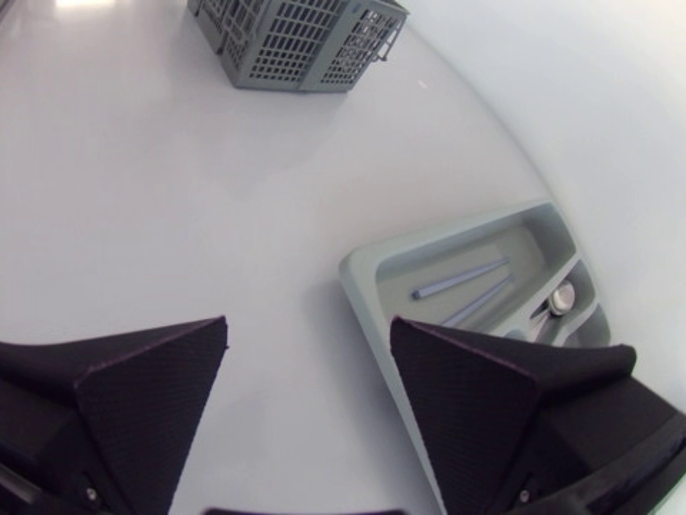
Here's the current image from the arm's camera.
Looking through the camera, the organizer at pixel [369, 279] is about 17.8 centimetres away.
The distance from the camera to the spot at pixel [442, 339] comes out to 7.9 centimetres.
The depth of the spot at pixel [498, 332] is 20.3 centimetres.
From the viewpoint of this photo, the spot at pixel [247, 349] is 16.0 centimetres away.
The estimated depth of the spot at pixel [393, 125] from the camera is 34.7 centimetres.
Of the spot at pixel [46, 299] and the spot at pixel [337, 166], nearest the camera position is the spot at pixel [46, 299].
